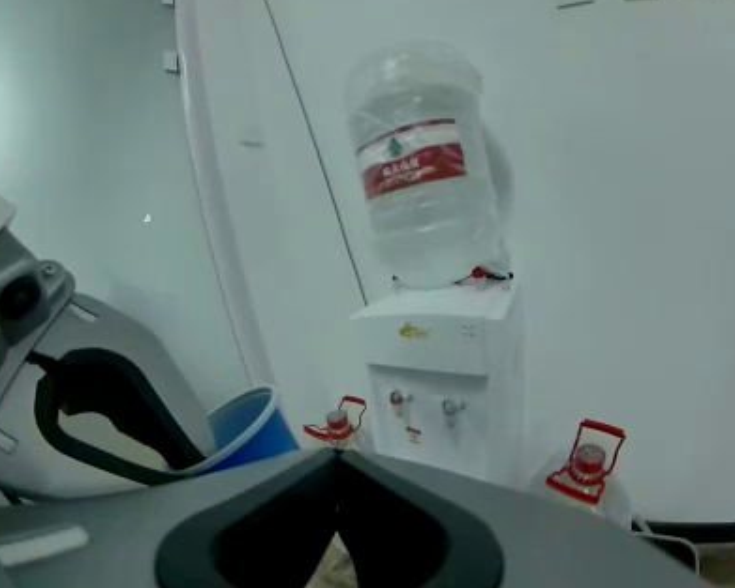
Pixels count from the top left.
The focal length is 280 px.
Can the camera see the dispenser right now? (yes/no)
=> yes
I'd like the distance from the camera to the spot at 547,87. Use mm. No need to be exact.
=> ~481 mm
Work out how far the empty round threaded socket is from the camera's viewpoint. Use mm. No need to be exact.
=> empty round threaded socket not visible
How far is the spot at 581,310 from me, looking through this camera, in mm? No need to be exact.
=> ~548 mm
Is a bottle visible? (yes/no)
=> yes
